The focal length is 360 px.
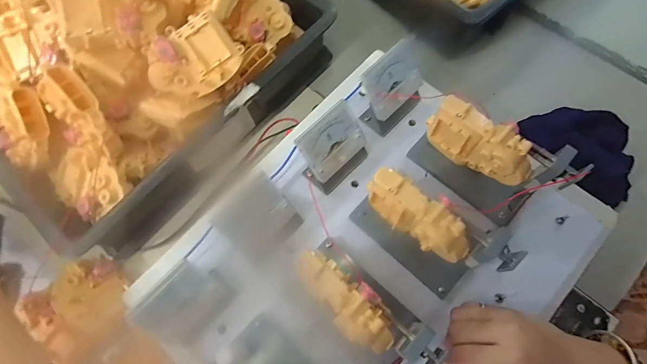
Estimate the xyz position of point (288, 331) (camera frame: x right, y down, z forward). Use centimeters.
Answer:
(-3.4, 14.5, 34.9)

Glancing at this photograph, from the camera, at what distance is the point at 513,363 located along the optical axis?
0.889 ft

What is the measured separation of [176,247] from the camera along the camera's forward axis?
38.3 centimetres

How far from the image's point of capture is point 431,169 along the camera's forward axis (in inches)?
15.45

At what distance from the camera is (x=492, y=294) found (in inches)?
13.64

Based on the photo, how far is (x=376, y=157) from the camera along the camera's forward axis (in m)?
0.404

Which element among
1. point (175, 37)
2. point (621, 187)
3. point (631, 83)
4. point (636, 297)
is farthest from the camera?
point (636, 297)

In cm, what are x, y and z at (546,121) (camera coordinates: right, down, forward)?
(28.0, -7.6, 45.5)

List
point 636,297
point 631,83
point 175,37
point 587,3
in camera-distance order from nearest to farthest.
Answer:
1. point 175,37
2. point 631,83
3. point 587,3
4. point 636,297

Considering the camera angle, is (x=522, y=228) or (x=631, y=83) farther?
(x=631, y=83)

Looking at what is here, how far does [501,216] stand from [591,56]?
1.027 ft

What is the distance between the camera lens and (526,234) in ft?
1.199

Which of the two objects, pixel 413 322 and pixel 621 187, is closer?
pixel 413 322

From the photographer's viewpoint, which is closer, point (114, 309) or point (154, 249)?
point (114, 309)

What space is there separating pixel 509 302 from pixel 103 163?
0.446 metres

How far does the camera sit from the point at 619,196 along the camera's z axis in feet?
1.433

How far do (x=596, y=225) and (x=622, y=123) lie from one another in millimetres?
191

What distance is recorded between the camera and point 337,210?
381 mm

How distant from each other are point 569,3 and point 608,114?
0.347m

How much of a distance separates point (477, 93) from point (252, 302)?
404 millimetres

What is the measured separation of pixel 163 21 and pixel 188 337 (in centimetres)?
31.8

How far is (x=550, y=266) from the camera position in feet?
1.169

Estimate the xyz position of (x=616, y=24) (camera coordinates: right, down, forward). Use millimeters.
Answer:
(523, -281, 645)
